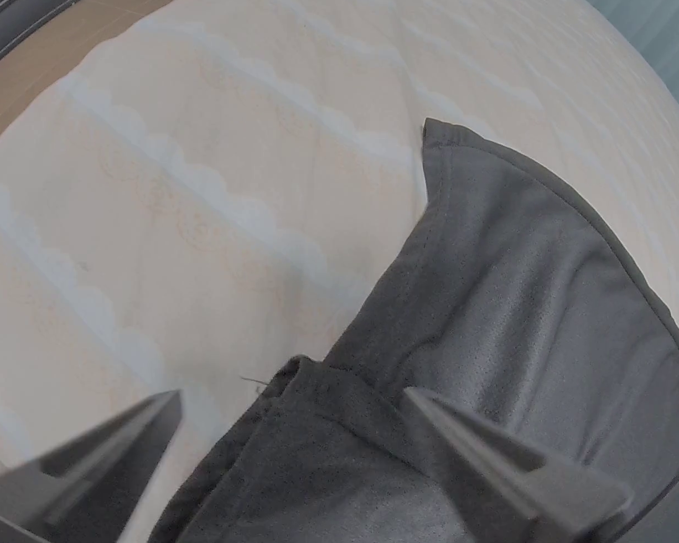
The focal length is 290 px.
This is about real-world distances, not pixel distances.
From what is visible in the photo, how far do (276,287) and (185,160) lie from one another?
76 mm

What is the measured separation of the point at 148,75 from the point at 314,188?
12.1cm

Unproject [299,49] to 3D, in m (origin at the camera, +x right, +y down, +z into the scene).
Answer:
(-0.021, -0.142, 0.153)

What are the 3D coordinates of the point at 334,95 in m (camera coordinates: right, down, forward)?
(0.000, -0.102, 0.151)

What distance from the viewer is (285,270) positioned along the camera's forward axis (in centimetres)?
12.1

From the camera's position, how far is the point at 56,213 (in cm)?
9.3

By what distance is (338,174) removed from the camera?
0.456 feet

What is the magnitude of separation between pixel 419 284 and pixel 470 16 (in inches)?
12.16

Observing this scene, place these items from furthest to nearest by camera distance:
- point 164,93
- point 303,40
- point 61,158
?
point 303,40
point 164,93
point 61,158

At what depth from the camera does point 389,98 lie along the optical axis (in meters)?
0.161

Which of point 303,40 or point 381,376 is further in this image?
point 303,40

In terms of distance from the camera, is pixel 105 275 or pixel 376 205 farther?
pixel 376 205

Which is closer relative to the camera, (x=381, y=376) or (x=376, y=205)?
(x=381, y=376)

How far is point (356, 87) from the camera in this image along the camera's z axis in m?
0.157

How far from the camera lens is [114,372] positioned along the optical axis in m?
0.091

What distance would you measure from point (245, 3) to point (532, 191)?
234 millimetres

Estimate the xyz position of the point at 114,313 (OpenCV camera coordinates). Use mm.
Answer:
(-92, 19, 96)

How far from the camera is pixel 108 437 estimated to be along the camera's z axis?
0.055 metres

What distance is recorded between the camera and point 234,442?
0.100 meters

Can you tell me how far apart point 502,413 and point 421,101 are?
182mm

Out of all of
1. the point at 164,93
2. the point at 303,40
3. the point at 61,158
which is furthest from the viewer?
the point at 303,40

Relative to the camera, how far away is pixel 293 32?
0.509ft

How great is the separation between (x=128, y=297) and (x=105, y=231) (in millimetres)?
33
